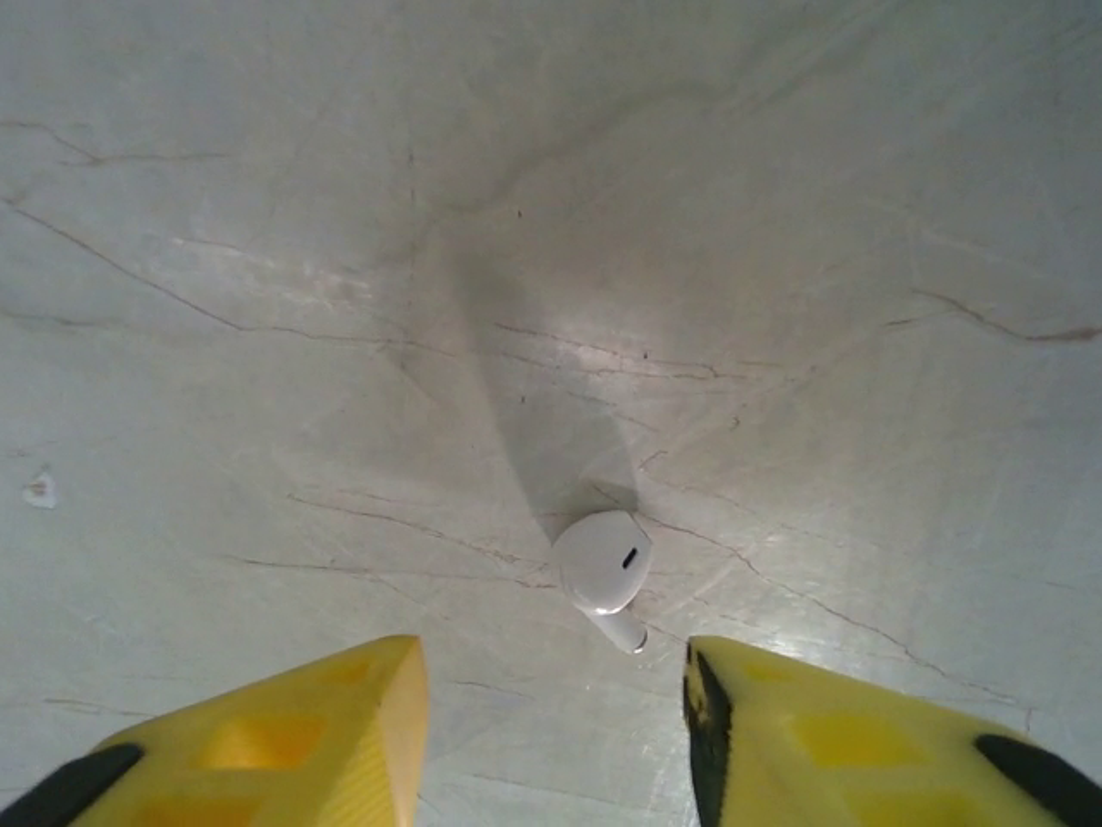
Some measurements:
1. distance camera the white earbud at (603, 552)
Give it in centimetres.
Approx. 10.5 cm.
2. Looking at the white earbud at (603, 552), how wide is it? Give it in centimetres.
Approx. 1.3 cm.
